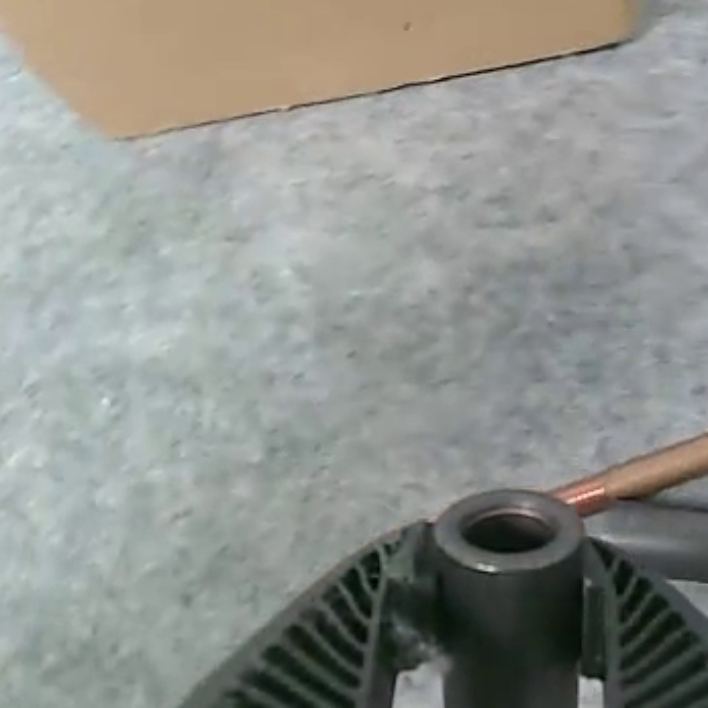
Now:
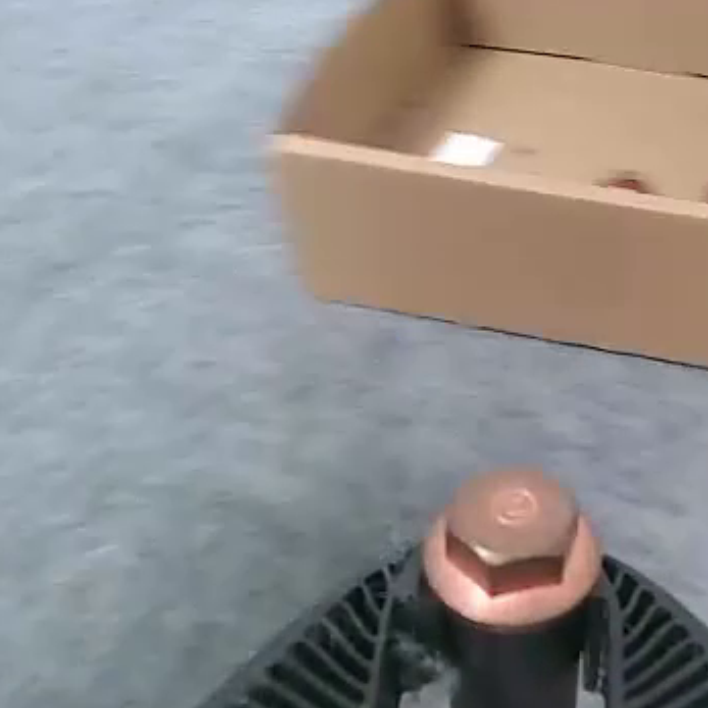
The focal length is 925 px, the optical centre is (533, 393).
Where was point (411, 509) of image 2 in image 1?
[292, 311]
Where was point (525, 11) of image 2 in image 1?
out of view
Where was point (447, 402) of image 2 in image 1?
[290, 195]
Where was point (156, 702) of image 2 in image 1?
[120, 572]
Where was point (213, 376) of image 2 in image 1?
[49, 257]
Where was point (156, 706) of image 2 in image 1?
[122, 575]
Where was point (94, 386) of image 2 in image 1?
out of view
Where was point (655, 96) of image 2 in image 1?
out of view
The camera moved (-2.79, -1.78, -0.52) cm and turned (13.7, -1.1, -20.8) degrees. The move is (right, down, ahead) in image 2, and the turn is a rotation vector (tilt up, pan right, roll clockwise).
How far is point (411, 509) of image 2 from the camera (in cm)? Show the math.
In image 1: (292, 311)
Lens distortion: small
With the camera's turn undone = (292, 311) rotated by (-13.7, 1.1, 20.8) degrees = (316, 451)
Shift in x = 316 − 411 = -95 px
Pixels from centre = 316 − 533 = -217 px
Depth = (focal length × move right − pixels from centre × move ahead) / shift = (925 × (-2.79) − (-217) × (-0.52)) / (-95) = (-2580.75 − 112.84) / (-95) = -2693.59 / (-95) = 28.4 cm
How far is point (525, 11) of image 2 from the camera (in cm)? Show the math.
In image 1: out of view, so can't triangulate
Depth ≈ 42.5 cm
